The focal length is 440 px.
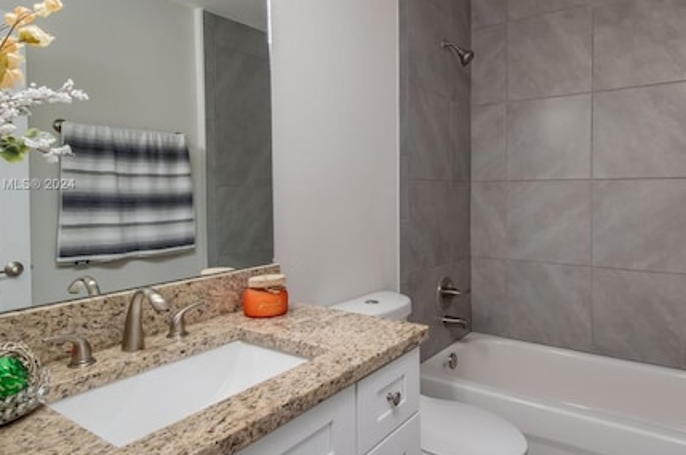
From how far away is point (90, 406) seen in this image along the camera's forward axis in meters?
0.94

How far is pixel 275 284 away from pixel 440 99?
148cm

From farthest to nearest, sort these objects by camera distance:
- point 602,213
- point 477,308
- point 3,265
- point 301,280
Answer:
point 477,308 > point 602,213 > point 301,280 > point 3,265

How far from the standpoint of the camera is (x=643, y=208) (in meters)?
2.08

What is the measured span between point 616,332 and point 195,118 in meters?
2.20

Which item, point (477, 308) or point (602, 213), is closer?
point (602, 213)

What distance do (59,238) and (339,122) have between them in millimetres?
1013

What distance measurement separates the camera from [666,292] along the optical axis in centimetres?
206

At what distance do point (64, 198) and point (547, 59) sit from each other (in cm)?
230

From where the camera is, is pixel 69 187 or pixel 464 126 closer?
pixel 69 187

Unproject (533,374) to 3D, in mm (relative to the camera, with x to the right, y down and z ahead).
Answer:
(1039, 788, 2413)

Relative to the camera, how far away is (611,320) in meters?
2.21

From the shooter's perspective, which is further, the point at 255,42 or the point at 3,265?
the point at 255,42

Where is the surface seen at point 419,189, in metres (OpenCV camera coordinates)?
(0.39, -0.20, 2.18)

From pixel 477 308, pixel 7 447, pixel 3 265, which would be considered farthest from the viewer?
pixel 477 308

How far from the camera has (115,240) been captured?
1129mm

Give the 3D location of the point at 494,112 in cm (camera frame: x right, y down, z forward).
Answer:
(90, -68, 249)

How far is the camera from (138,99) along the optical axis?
3.76 feet

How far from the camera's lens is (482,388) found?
1939 mm

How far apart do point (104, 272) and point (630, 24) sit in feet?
8.08

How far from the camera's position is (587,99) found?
2.18 metres

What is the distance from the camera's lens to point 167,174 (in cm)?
122

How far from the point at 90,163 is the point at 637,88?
232 centimetres
